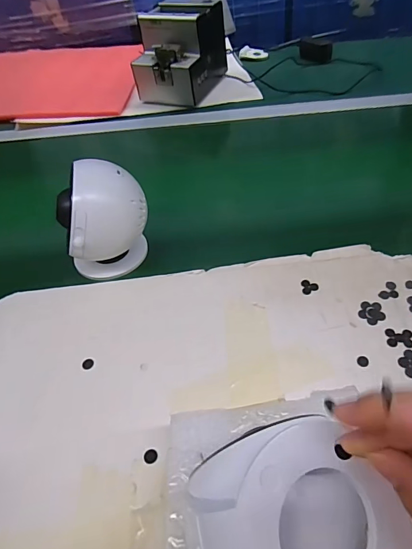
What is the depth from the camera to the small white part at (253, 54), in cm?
95.0
